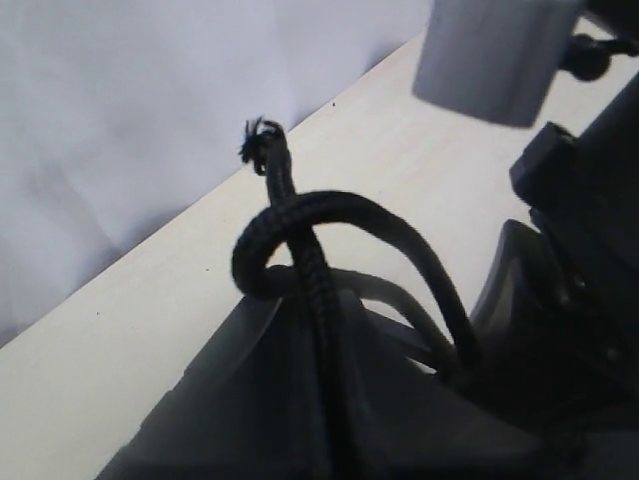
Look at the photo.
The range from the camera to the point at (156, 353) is 0.416 m.
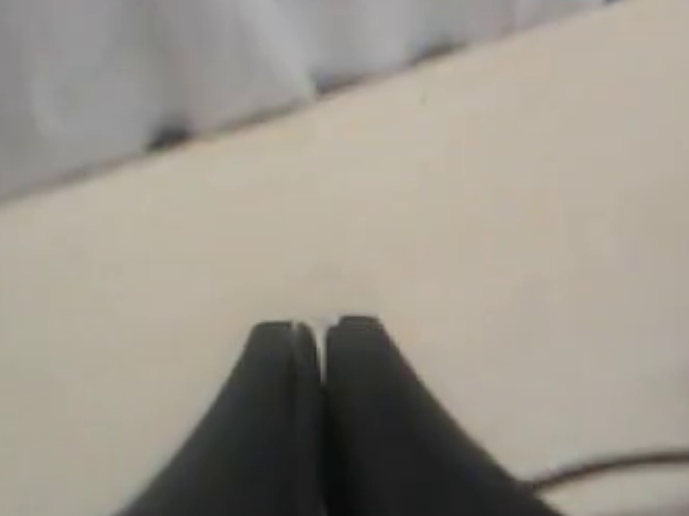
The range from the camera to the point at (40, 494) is 0.524 m.
